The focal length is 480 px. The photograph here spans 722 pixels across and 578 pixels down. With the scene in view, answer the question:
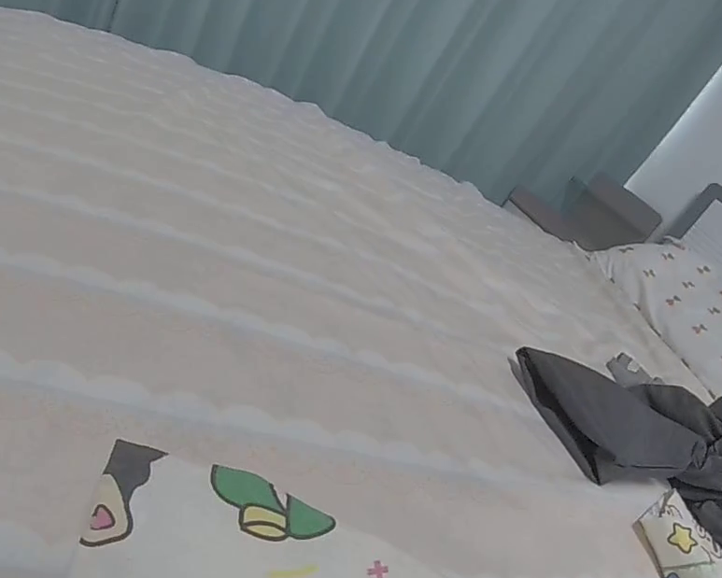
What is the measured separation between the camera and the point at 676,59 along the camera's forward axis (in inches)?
59.87

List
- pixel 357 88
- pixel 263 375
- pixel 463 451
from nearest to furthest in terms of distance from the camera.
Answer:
pixel 263 375
pixel 463 451
pixel 357 88

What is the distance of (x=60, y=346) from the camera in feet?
0.607

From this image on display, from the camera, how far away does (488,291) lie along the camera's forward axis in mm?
553

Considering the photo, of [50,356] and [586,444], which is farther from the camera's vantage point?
[586,444]

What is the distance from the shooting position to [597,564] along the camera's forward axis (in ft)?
0.811

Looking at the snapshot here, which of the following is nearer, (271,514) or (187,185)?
(271,514)

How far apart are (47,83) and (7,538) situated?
0.515 m

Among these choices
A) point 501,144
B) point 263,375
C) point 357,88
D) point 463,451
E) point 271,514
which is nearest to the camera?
point 271,514

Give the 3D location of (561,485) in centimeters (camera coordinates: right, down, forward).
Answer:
(14.0, 12.6, 30.0)

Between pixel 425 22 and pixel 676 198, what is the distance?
3.306 feet

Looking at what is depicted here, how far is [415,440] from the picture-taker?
10.10 inches

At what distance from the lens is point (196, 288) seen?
0.894 ft

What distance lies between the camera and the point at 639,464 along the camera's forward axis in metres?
0.330

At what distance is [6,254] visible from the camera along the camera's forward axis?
216 mm

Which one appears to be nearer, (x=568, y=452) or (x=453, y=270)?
(x=568, y=452)

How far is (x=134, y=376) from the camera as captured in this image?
0.192 meters

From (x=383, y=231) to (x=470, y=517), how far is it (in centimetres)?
35.6

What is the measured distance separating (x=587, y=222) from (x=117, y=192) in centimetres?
169.0

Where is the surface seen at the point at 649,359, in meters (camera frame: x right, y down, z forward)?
(0.517, 0.099, 0.805)

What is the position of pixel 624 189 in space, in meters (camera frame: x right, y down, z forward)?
(0.939, -0.401, 1.705)

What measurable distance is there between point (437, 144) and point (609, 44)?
661 mm

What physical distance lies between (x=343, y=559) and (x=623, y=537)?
0.828ft
